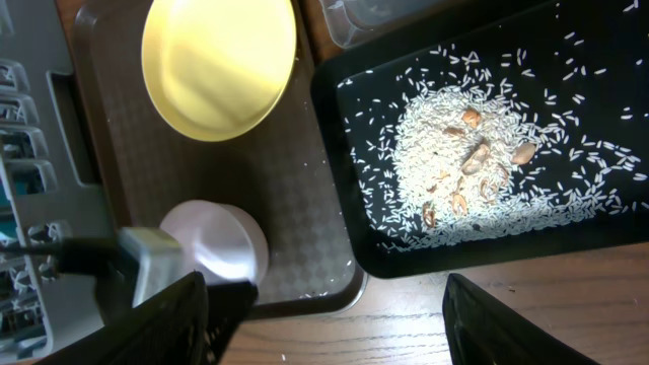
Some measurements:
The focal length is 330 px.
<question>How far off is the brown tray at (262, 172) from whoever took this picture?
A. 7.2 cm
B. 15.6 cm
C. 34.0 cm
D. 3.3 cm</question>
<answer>C</answer>
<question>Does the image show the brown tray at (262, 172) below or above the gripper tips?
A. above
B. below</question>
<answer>A</answer>
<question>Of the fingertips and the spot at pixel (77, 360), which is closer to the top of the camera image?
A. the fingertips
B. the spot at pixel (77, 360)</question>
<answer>A</answer>
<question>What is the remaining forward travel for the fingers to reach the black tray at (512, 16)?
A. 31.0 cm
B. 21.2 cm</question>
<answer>B</answer>
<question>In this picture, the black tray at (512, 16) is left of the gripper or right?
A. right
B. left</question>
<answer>A</answer>
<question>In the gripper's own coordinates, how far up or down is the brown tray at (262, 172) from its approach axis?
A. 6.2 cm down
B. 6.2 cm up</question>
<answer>A</answer>
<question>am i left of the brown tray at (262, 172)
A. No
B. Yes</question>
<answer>A</answer>
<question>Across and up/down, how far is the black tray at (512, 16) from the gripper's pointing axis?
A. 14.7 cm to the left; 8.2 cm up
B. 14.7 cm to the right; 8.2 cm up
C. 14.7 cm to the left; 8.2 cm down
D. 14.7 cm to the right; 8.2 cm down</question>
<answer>B</answer>
